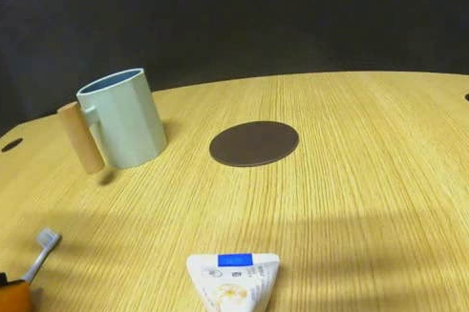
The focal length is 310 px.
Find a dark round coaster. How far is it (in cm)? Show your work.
Location: (258, 142)
Endpoints: (209, 150), (298, 137)
Apparent span = sqrt((298 - 209)^2 + (150 - 137)^2) = 90 px
Real span ≈ 8.6 cm
Depth = focal length * real span / apparent span = 310 * 8.6 / 90 = 29.6 cm
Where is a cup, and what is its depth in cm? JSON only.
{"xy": [110, 118], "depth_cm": 25.6}
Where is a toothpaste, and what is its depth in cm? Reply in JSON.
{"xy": [237, 293], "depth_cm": 13.6}
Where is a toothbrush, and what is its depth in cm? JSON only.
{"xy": [51, 236], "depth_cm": 22.7}
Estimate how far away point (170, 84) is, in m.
0.491
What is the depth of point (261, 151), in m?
0.275
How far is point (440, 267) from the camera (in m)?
0.146
